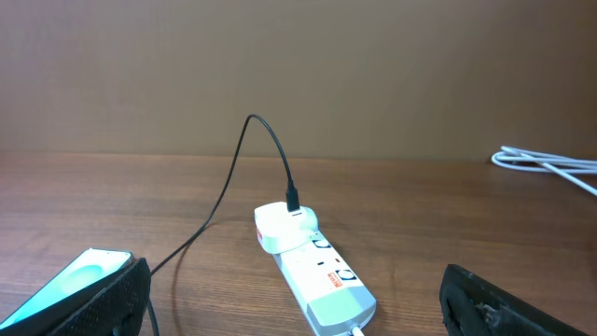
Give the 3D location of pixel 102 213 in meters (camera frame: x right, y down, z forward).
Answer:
(-0.305, 0.073, 0.473)

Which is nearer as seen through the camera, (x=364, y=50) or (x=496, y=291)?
(x=496, y=291)

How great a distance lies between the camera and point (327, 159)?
64.0 cm

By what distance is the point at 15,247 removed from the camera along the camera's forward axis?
0.401 meters

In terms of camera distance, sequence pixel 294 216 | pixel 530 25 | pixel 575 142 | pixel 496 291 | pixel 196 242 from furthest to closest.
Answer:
pixel 575 142 > pixel 530 25 > pixel 196 242 > pixel 294 216 > pixel 496 291

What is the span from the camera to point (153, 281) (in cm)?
34.1

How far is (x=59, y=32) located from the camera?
23.42 inches

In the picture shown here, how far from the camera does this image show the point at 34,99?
0.662 meters

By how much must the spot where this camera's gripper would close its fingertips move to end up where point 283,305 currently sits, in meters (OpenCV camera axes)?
(-0.012, 0.107, 0.213)

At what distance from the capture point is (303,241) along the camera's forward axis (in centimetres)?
34.8

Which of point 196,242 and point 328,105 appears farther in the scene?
point 328,105

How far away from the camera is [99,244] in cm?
40.4

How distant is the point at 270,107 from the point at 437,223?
0.373 meters

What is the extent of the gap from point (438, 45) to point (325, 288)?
1.558 feet

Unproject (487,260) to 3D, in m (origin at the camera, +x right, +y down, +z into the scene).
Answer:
(0.229, 0.112, 0.357)

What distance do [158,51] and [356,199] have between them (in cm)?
47.4

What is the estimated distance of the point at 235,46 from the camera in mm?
574

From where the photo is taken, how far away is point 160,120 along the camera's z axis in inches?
25.76

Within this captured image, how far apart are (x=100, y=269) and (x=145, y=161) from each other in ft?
1.115

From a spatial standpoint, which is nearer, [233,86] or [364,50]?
[364,50]

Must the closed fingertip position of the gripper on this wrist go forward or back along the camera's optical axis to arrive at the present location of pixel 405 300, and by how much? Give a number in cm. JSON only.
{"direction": "forward", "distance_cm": 21.6}

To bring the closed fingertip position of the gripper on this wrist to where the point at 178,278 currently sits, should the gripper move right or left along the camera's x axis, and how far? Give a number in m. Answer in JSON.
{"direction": "left", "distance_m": 0.134}

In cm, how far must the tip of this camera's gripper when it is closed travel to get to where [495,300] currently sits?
5.3

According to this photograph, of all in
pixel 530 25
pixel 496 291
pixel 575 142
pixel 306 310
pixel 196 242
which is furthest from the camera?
pixel 575 142

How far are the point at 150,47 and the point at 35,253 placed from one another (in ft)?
1.327

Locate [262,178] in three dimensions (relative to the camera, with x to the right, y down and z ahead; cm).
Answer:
(-6.1, 2.2, 56.6)

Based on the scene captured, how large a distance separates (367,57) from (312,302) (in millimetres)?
447
